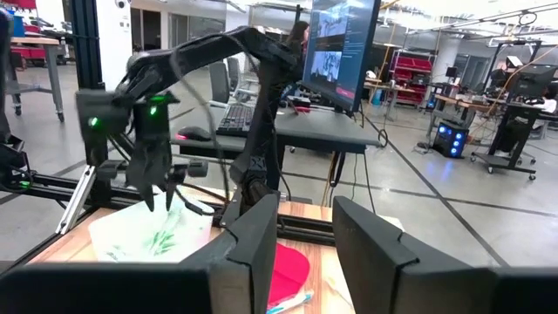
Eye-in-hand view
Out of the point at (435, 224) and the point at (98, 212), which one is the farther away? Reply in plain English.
The point at (435, 224) is further.
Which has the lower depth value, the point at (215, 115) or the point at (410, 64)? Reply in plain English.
The point at (215, 115).
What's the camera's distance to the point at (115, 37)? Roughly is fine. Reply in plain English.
Around 336 cm.
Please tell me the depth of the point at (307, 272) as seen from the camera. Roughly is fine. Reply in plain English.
Maybe 56 cm.
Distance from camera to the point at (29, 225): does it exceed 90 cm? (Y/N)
Y
